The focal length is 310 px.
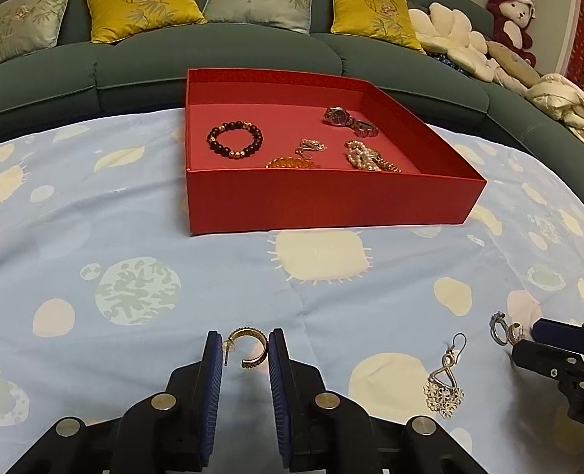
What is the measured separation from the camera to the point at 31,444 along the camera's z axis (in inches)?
3.32

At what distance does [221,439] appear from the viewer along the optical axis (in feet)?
0.377

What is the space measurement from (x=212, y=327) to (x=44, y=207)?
0.179m

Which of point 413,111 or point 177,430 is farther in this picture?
point 413,111

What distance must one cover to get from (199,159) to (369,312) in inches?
7.42

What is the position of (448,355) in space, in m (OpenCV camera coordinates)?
(0.097, 0.068, 0.165)

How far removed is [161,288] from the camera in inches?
6.58

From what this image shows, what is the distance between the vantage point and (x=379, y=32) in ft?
3.516

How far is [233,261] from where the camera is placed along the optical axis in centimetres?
18.9

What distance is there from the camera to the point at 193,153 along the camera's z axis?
26.9cm

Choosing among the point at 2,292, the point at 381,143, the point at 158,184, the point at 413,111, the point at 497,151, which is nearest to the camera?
the point at 2,292

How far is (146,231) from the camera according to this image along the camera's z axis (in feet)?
0.644

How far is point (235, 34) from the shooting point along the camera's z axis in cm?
82.4

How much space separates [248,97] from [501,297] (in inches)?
13.68

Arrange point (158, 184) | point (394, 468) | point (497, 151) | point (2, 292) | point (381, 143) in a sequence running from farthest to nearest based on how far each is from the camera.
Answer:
point (497, 151), point (381, 143), point (158, 184), point (2, 292), point (394, 468)

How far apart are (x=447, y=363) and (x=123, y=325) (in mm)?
186

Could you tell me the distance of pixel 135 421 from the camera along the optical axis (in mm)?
60

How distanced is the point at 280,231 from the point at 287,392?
0.141 meters

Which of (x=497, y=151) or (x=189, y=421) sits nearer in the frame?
(x=189, y=421)

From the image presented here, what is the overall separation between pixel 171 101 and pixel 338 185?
74.3 centimetres

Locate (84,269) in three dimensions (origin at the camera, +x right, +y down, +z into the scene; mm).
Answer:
(-128, 18, 165)

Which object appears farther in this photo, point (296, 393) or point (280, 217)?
point (280, 217)

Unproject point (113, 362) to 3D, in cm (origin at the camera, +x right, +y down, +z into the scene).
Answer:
(-8.7, 6.2, 12.9)
